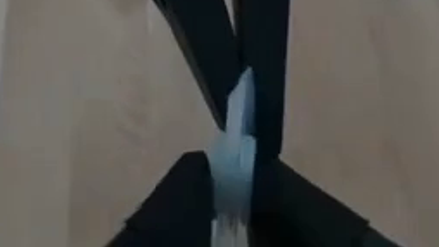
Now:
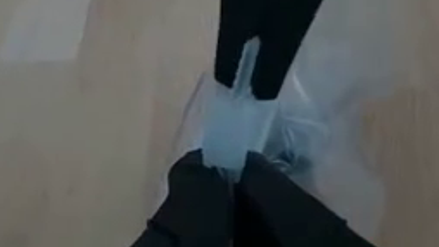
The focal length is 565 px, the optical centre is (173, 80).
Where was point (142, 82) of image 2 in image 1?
[56, 160]
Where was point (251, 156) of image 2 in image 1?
on the gripper
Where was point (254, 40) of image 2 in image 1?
moved
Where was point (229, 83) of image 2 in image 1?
moved
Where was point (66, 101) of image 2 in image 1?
out of view
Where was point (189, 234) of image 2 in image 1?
on the gripper
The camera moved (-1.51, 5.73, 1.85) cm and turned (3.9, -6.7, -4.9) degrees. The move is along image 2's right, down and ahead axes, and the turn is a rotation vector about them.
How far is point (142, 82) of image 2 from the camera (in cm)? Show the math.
Match in image 1: (56, 160)
Lens distortion: small
Without the rotation = (56, 160) rotated by (-3.9, 6.7, 4.9) degrees = (115, 190)
Shift in y = 190 - 82 = 108 px
Pixels from centre = 190 - 80 = 110 px
Depth = (focal length × move down - pixels from centre × move ahead) / shift = (565 × 5.73 - 110 × 1.85) / 108 = (3237.45 - 203.5) / 108 = 3033.95 / 108 = 28.1 cm
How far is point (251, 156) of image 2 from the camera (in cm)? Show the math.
Match in image 1: it moves with the camera, so can't triangulate
Depth ≈ 10.1 cm
